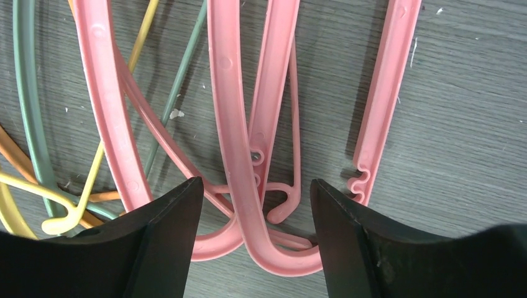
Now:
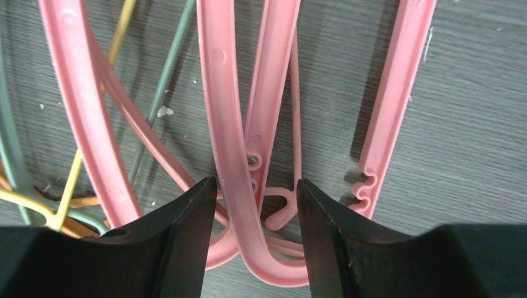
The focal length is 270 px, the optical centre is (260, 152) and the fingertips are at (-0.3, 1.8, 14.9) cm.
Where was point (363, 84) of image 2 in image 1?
[356, 88]
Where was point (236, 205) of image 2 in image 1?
[240, 199]
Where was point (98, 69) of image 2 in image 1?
[121, 77]
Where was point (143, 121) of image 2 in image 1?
[158, 122]
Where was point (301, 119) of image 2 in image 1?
[300, 120]
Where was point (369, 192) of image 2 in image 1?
[363, 187]
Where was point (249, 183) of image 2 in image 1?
[252, 178]
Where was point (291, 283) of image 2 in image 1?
[292, 273]
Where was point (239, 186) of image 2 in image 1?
[243, 181]
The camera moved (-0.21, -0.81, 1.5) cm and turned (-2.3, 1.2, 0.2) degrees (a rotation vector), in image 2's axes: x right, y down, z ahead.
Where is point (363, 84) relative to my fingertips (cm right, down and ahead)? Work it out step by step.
Match in image 1: (356, 88)
Lens distortion: small
Without the rotation = (356, 88) rotated by (2.3, -1.2, -0.2) degrees = (350, 77)
Parallax in x = 350 - 363 = -13 px
Pixels from centre = 350 - 260 = 90 px
Depth = (focal length * move right - pixels from centre * move ahead) / parallax = (270 * (-0.21) - 90 * 1.5) / (-13) = (-56.7 - 135) / (-13) = -191.7 / (-13) = 14.7 cm
Right of the camera = (x - centre x) * depth / focal length = (363 - 260) * 14.7 / 270 = 5.6 cm
Down from the camera = (y - centre y) * depth / focal length = (84 - 152) * 14.7 / 270 = -3.7 cm
Offset = (right, down, depth) - fingertips = (5.6, -3.7, 14.7) - (-0.3, 1.8, 14.9) = (5.9, -5.5, -0.2) cm
Between the fingers? no
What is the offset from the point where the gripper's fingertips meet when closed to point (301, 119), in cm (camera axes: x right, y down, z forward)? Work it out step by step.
Match in image 1: (300, 120)
Lens distortion: small
Without the rotation = (300, 120) rotated by (2.3, -1.2, -0.2) degrees = (294, 109)
Parallax in y = 109 - 119 = -10 px
Pixels from centre = 109 - 152 = -43 px
Depth = (focal length * move down - pixels from centre * move ahead) / parallax = (270 * (-0.81) - (-43) * 1.5) / (-10) = (-218.7 - (-64.5)) / (-10) = -154.2 / (-10) = 15.4 cm
Right of the camera = (x - centre x) * depth / focal length = (301 - 260) * 15.4 / 270 = 2.3 cm
Down from the camera = (y - centre y) * depth / focal length = (119 - 152) * 15.4 / 270 = -1.9 cm
Offset = (right, down, depth) - fingertips = (2.3, -1.9, 15.4) - (-0.3, 1.8, 14.9) = (2.6, -3.7, 0.5) cm
Between the fingers? no
